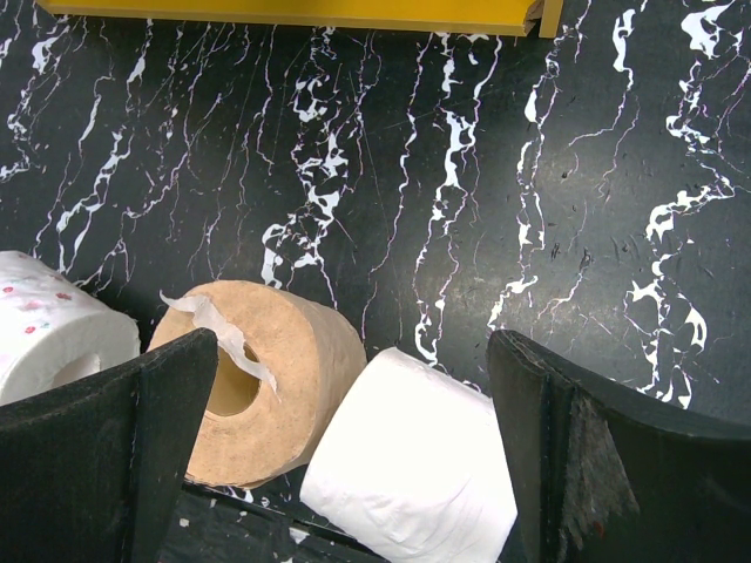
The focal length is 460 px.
Estimate how much forward motion is left before the fingertips draw level with the table tan roll near (x=277, y=371).
1.5 inches.
whats the distance gripper tips -> the white roll near (x=411, y=469)
4.3 inches.
Relative to my gripper, is the table tan roll near (x=277, y=371) on the left or the right?
Left.
